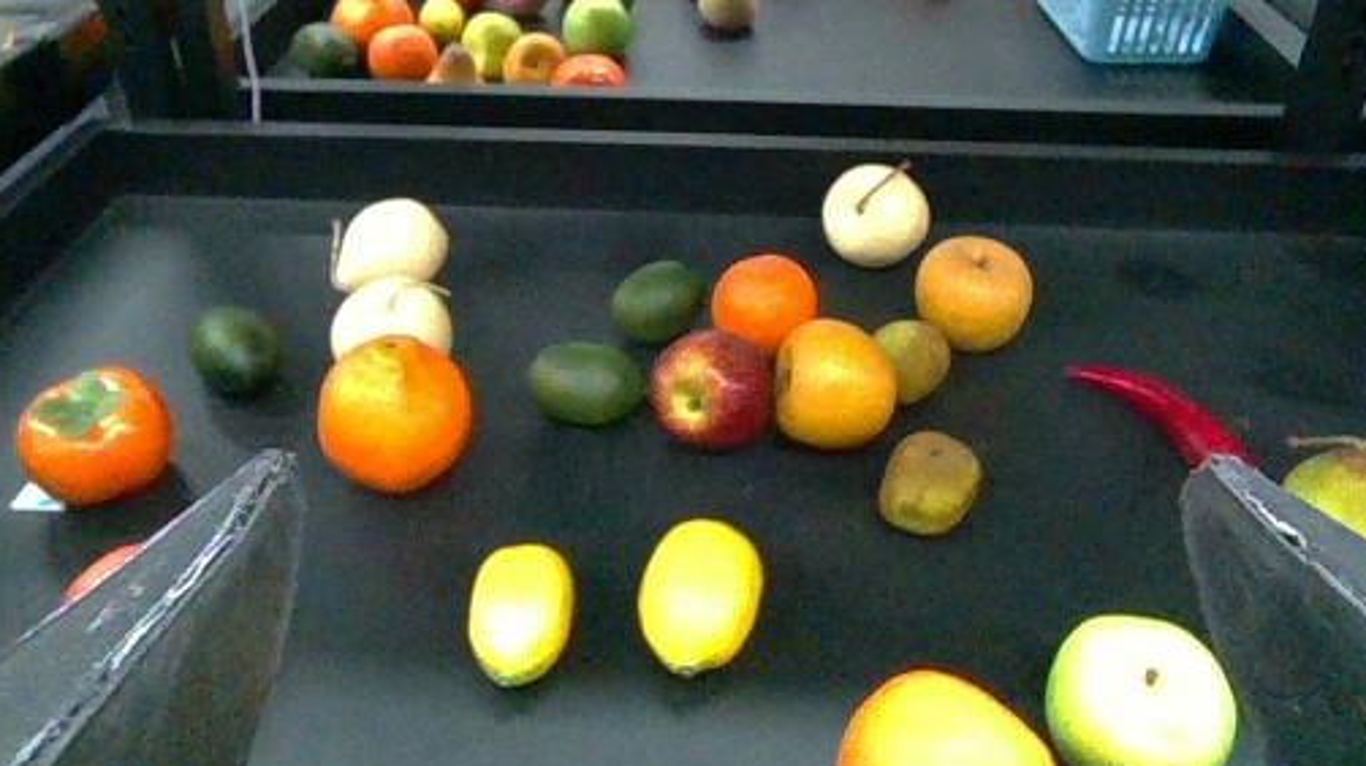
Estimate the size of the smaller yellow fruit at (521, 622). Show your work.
Physical size ≈ 7.5 cm
Endpoints: (521, 544), (521, 685)
Apparent size = 685 - 544 = 141 px
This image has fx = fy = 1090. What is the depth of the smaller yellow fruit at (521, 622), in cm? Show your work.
Depth = focal length × physical size / apparent size = 1090 × 7.5 / 141 = 58.0 cm
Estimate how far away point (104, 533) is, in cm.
67.1
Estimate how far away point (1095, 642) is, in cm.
52.8
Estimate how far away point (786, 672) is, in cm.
58.5
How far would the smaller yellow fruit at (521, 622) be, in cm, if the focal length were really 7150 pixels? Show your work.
Depth = focal length × physical size / apparent size = 7150 × 7.5 / 141 = 380.3 cm
